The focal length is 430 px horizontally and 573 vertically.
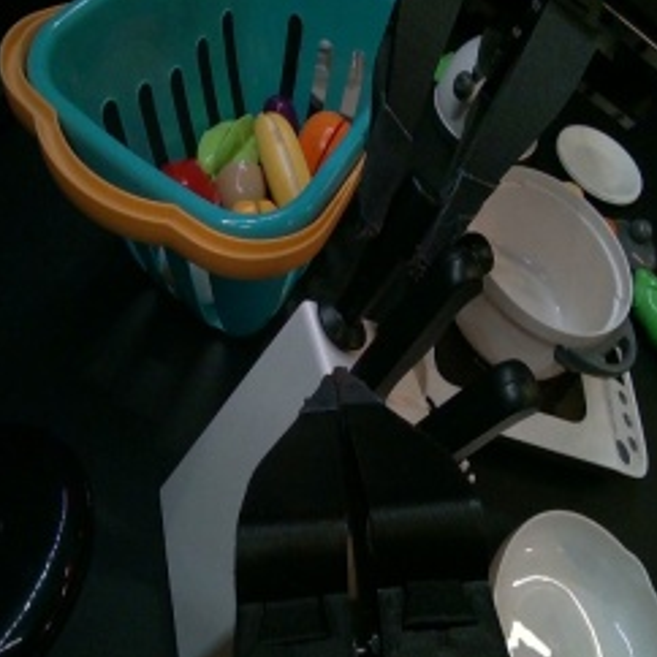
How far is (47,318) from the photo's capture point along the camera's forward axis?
1.014ft

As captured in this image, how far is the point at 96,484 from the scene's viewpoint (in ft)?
0.871

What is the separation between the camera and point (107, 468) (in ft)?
0.889

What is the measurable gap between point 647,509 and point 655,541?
18 mm

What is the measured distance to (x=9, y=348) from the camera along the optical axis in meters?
0.295

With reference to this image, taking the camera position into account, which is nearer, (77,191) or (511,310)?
(77,191)

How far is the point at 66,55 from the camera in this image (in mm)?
258

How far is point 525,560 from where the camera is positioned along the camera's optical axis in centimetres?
26.4

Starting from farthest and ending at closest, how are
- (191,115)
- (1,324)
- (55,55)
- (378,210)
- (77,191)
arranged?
(191,115) → (1,324) → (55,55) → (77,191) → (378,210)

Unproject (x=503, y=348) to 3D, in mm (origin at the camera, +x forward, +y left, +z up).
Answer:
(286, -118, -10)

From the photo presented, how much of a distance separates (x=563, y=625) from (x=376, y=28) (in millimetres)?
363

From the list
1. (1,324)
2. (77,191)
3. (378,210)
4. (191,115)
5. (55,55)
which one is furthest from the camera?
(191,115)

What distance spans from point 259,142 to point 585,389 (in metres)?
0.299

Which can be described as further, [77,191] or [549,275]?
[549,275]

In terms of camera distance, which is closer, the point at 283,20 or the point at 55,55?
the point at 55,55

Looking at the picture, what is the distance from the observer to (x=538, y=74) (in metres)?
0.136

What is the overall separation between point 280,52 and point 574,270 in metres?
0.304

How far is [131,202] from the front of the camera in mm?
201

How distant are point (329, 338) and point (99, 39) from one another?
0.785ft

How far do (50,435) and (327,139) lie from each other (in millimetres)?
264

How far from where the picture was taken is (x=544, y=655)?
0.250 m

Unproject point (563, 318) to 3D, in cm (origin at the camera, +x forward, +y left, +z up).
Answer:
(33.0, -18.3, 0.6)

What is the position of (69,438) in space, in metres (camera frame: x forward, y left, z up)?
(0.275, 0.169, -0.054)
